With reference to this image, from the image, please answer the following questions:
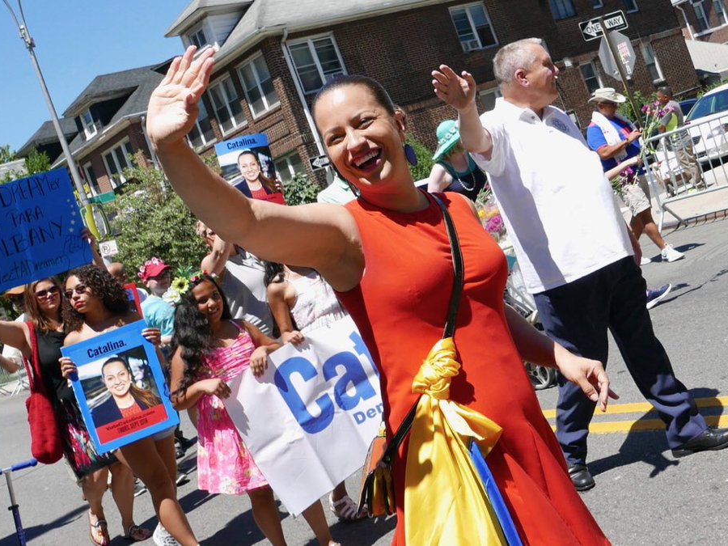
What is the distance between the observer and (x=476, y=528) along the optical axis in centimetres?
235

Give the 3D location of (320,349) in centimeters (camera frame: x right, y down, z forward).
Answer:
(-25, 44, 562)

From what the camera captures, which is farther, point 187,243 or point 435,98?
point 435,98

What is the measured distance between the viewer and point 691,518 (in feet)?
13.7

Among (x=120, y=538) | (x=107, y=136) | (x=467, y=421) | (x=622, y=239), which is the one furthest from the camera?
(x=107, y=136)

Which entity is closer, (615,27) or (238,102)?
(615,27)

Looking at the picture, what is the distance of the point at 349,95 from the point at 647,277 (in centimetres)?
881

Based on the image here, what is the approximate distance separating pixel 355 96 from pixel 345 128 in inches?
3.9

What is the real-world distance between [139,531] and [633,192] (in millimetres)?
5934

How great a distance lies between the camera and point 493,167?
439cm

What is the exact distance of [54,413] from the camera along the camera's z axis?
21.2 feet

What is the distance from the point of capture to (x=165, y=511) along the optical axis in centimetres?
580

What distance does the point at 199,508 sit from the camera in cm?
776

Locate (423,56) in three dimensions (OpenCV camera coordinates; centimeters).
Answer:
(219, -797, 3563)

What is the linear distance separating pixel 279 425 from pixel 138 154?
37878 millimetres

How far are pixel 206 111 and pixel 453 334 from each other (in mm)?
36150

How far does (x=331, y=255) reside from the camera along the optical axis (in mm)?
2513

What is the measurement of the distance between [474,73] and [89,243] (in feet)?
103

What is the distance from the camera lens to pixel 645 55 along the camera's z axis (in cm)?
4185

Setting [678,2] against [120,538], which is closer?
[120,538]

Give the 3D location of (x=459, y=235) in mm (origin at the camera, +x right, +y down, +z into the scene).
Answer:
(264, -103, 2687)

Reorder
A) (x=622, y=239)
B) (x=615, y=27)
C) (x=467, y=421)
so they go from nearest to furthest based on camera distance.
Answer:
1. (x=467, y=421)
2. (x=622, y=239)
3. (x=615, y=27)

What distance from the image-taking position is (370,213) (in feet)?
8.62
